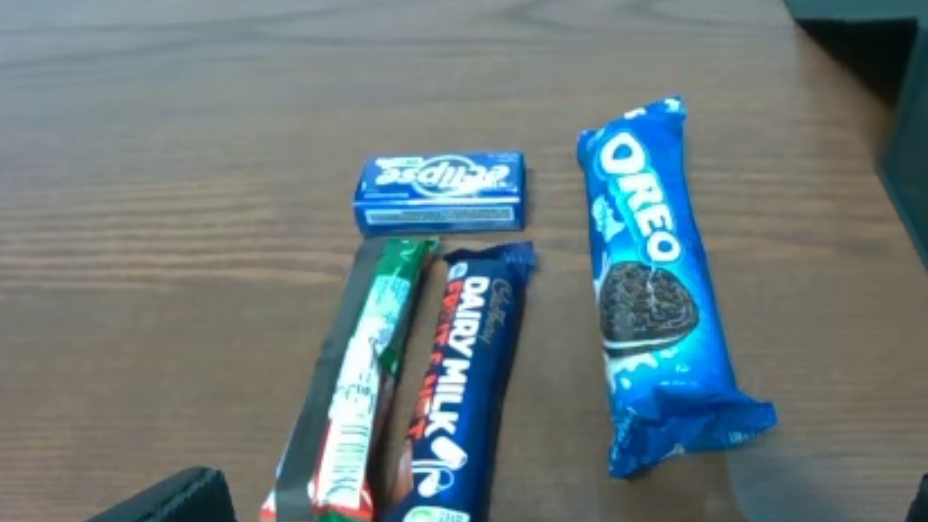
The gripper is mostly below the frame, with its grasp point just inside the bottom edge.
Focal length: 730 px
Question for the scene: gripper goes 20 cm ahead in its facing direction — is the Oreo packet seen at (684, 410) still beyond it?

no

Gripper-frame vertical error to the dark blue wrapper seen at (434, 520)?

10.1 cm down

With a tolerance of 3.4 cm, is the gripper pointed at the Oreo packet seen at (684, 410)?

no

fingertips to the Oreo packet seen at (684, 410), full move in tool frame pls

3.8 cm right / 7.4 cm down / 11.4 cm forward

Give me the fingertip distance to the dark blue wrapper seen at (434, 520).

14.4 cm

